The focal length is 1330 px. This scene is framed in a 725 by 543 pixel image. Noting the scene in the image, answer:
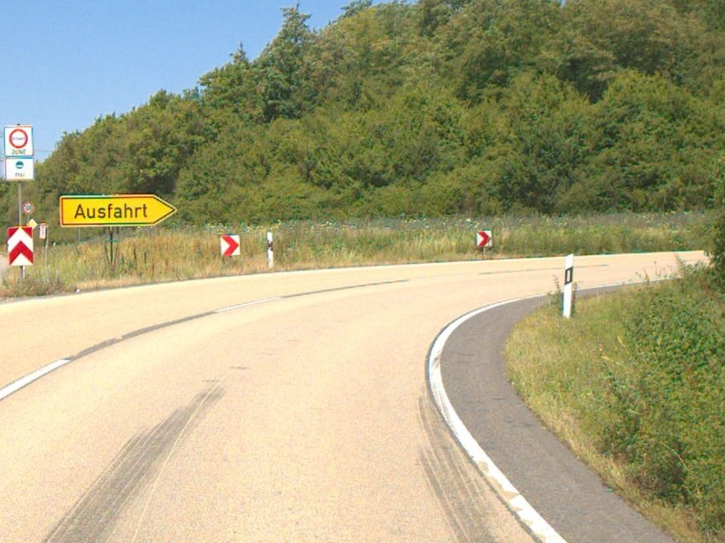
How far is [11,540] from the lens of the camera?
621cm

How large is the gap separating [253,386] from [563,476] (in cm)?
422

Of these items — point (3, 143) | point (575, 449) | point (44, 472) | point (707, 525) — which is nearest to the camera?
point (707, 525)

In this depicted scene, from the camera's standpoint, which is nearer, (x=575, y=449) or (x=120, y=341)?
(x=575, y=449)

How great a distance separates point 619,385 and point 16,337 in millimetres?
8967

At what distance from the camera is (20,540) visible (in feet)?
20.0

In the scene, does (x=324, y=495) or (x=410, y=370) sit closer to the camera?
(x=324, y=495)

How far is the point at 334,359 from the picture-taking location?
48.2 feet

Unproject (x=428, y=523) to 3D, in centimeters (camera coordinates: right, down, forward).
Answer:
(34, 125, 704)

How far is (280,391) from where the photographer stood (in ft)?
39.2

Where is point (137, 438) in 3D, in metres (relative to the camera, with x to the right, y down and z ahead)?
(-1.57, 1.12, 9.22)

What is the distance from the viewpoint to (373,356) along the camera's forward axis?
1529 centimetres

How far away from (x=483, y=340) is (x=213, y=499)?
34.8ft

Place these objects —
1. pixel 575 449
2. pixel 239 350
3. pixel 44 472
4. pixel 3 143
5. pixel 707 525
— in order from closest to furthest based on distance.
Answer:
pixel 707 525, pixel 44 472, pixel 575 449, pixel 239 350, pixel 3 143

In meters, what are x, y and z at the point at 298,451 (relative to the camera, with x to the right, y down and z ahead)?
(-0.44, 1.16, 8.96)

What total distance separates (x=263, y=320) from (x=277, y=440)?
33.5 ft

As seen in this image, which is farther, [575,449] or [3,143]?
[3,143]

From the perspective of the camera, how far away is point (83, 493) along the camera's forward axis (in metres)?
7.31

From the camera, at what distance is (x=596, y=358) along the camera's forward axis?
17.0 meters

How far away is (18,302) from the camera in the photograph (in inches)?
871

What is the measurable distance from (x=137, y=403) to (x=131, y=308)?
35.0 feet

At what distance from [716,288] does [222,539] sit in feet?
46.6

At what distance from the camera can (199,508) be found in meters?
7.12
